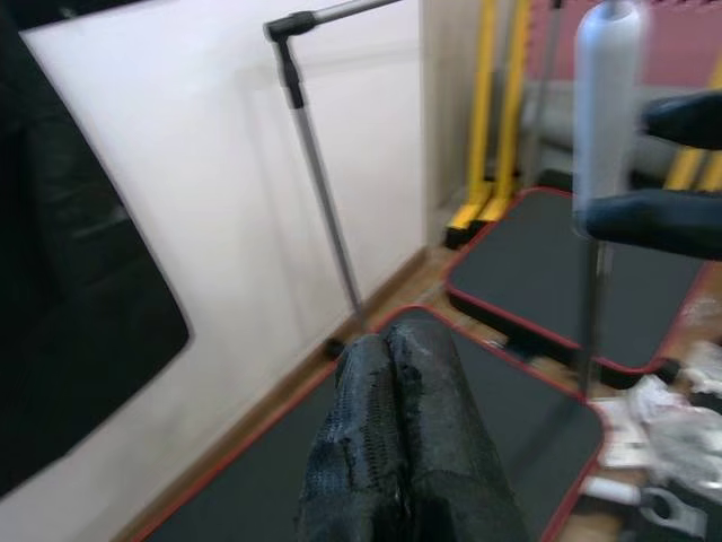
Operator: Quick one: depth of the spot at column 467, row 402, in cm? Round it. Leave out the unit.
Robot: 7
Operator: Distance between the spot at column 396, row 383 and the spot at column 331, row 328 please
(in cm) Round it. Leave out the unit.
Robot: 103
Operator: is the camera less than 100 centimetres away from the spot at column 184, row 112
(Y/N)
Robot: Y
